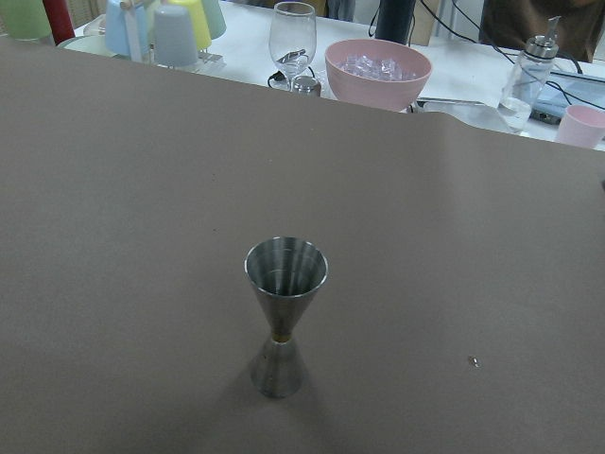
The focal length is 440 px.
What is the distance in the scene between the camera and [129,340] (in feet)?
1.097

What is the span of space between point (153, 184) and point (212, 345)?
21.4 centimetres

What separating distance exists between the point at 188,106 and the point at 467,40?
36.38 inches

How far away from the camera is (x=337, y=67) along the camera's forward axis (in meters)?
0.749

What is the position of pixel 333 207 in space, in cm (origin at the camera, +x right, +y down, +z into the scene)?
(3.2, -2.3, 47.0)

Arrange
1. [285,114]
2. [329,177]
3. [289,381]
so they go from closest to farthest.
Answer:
[289,381]
[329,177]
[285,114]

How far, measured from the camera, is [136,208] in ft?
1.456

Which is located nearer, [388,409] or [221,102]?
[388,409]

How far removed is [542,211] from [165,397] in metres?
0.431

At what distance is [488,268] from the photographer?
0.421 metres

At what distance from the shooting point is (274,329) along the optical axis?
10.88 inches

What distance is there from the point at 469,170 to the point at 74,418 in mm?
479

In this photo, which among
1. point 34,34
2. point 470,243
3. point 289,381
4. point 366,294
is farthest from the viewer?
point 34,34

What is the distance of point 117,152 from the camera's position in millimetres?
511

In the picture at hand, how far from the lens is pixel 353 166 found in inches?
20.76

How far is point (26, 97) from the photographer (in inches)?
23.07

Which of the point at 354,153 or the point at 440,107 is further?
the point at 440,107

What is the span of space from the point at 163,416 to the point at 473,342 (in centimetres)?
24.3

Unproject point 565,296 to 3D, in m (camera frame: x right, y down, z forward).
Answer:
(0.241, 0.062, 0.403)

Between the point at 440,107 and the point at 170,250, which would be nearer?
the point at 170,250

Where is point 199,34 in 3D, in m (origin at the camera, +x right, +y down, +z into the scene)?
(-0.186, -0.352, 0.793)

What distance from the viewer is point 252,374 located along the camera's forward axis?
0.321 m

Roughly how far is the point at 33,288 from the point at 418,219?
364 mm
